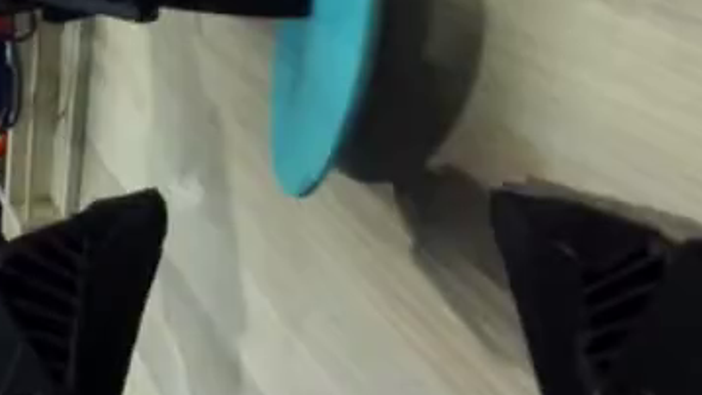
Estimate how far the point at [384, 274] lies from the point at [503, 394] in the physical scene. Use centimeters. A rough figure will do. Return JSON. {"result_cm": 6}
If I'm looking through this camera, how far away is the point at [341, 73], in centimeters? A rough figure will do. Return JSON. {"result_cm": 22}
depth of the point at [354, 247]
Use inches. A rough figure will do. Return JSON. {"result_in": 11}
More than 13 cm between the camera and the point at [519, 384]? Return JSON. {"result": true}
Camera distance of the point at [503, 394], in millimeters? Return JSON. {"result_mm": 231}
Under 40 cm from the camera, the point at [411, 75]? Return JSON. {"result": true}
